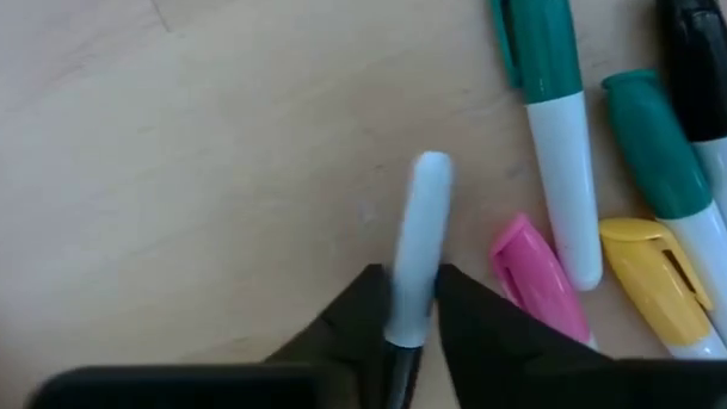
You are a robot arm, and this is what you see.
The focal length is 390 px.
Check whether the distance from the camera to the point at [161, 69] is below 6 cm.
Nope.

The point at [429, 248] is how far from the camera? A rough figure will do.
The point at [429, 248] sits about 10 cm away.

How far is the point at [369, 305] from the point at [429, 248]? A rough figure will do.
About 3 cm apart.

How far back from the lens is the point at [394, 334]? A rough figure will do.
About 10 cm.

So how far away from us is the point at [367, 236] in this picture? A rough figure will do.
The point at [367, 236] sits about 11 cm away.

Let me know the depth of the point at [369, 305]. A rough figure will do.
8 cm or so.

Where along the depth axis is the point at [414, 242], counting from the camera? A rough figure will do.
Looks like 10 cm.

